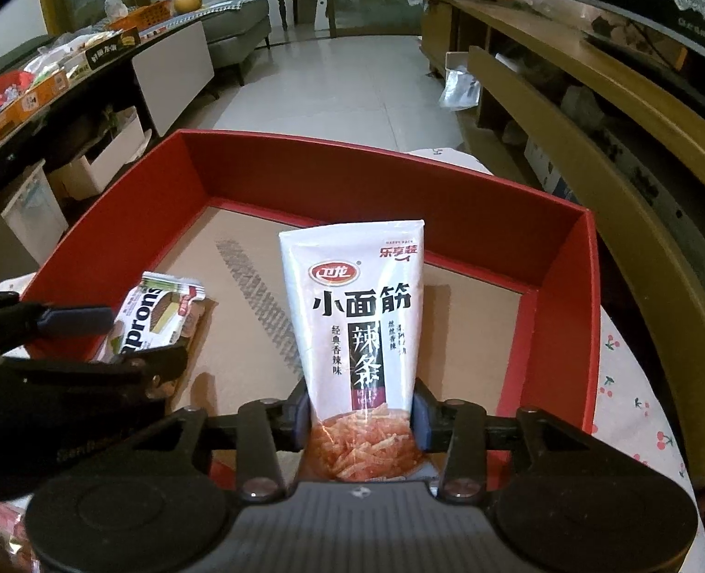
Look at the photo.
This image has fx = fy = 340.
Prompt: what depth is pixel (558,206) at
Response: 145 millimeters

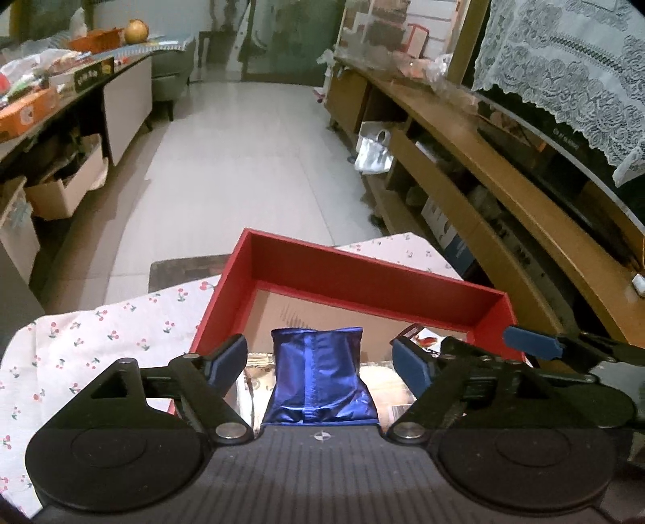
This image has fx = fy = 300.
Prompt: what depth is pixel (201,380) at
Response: 82 millimeters

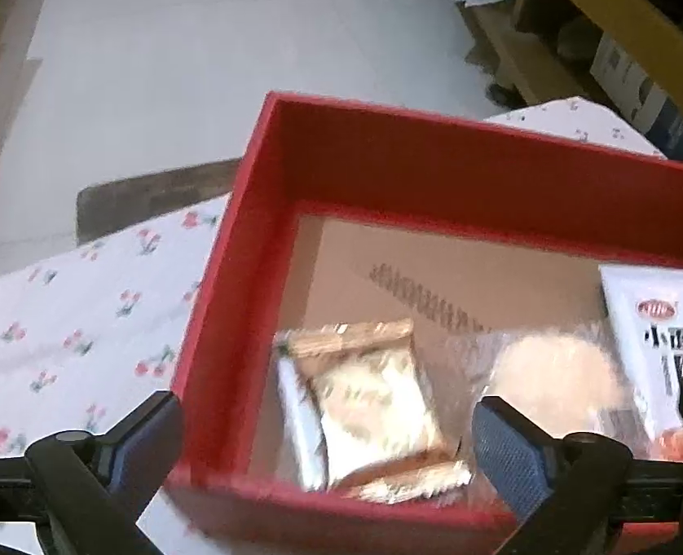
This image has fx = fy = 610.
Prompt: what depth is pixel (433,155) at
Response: 292 millimeters

